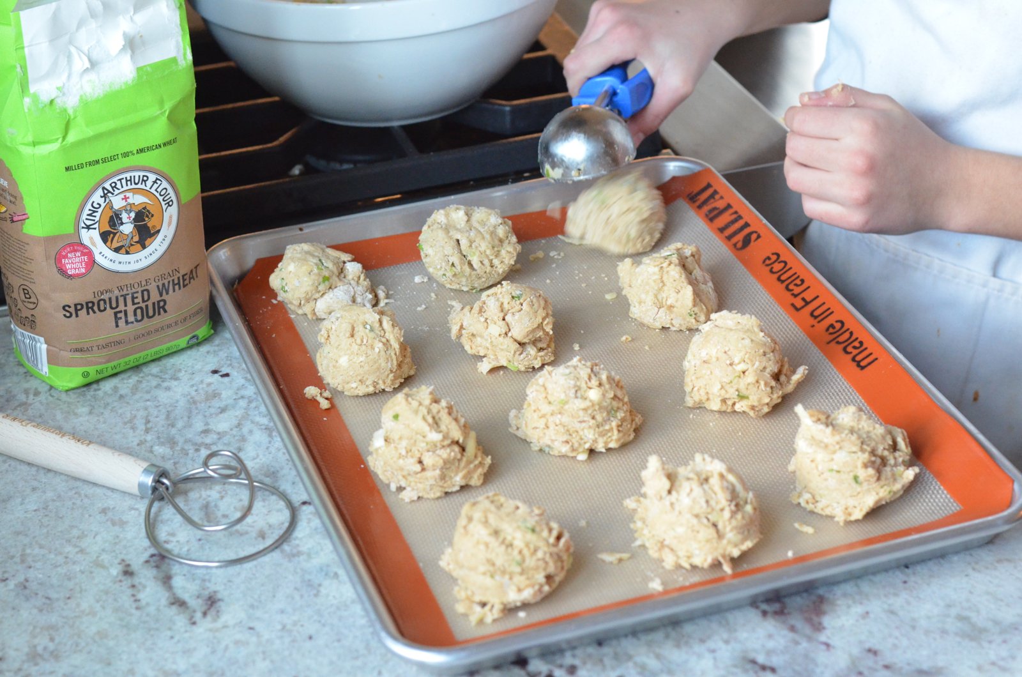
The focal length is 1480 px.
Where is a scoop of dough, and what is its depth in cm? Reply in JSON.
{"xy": [694, 513], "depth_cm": 66.2}
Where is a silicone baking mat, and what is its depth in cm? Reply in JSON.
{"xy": [646, 384], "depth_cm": 78.3}
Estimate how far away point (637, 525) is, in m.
0.687
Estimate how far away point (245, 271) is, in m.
0.851
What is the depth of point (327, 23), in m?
0.822
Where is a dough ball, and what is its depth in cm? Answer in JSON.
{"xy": [848, 462], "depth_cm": 68.8}
